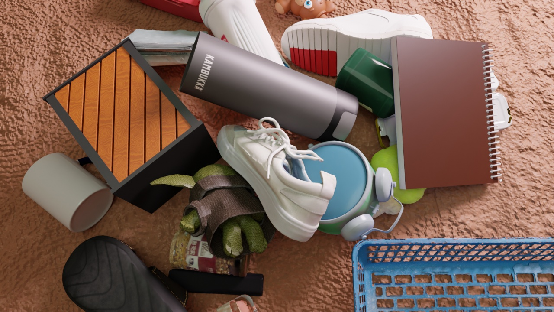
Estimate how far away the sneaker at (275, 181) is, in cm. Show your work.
Opposite edges: (224, 125), (310, 238)
Real span across the line of sight: about 19.0 cm
Apparent span = sqrt((310 - 224)^2 + (238 - 125)^2) = 142 px
Focal length: about 400 px
Distance from the camera = focal length * real span / apparent span = 400 * 19.0 / 142 = 53.5 cm
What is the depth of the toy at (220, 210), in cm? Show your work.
Opposite edges: (202, 167), (261, 252)
Real span across the line of sight: about 13.9 cm
Apparent span = sqrt((261 - 202)^2 + (252 - 167)^2) = 103 px
Distance from the camera = focal length * real span / apparent span = 400 * 13.9 / 103 = 54.0 cm
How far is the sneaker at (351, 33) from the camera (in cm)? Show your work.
Opposite edges: (284, 53), (431, 28)
Real span across the line of sight: about 24.5 cm
Apparent span = sqrt((431 - 284)^2 + (53 - 28)^2) = 149 px
Distance from the camera = focal length * real span / apparent span = 400 * 24.5 / 149 = 65.8 cm
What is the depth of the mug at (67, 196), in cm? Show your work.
Opposite edges: (34, 163), (101, 218)
Real span across the line of sight: about 13.1 cm
Apparent span = sqrt((101 - 34)^2 + (218 - 163)^2) = 87 px
Distance from the camera = focal length * real span / apparent span = 400 * 13.1 / 87 = 60.2 cm
